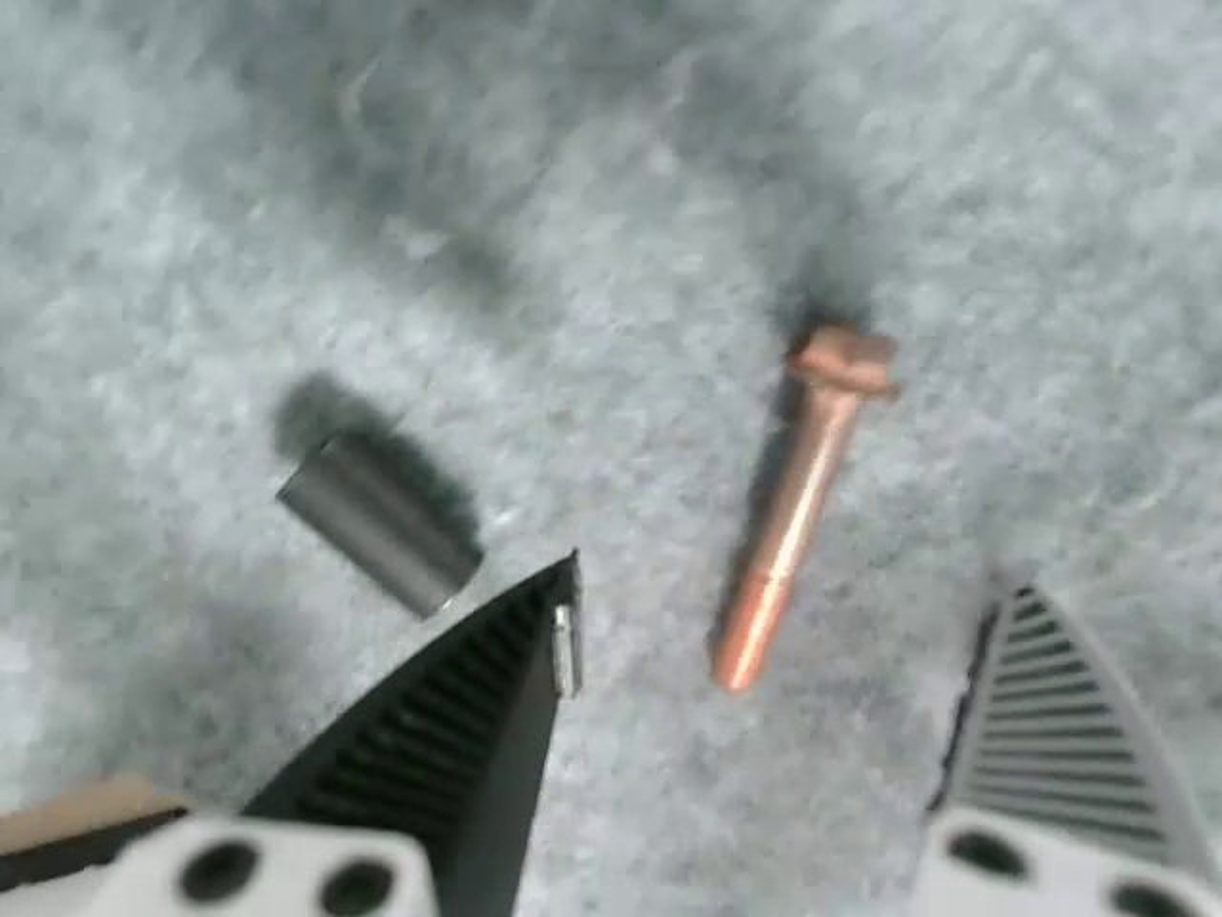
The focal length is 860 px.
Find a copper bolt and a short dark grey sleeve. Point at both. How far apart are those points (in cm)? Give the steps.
Copper bolt: pixel (802, 501), depth ≈ 15.3 cm
Short dark grey sleeve: pixel (377, 522), depth ≈ 14.4 cm
Offset in the image plane ≈ 7.3 cm
Depth offset = 15.3 - 14.4 = 0.9 cm
Straight-line distance = √(offset in the image plane² + depth offset²) = √(7.3² + 0.9²) = 7.4 cm
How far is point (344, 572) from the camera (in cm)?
16.2
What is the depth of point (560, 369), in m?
0.152
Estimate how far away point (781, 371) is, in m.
0.155
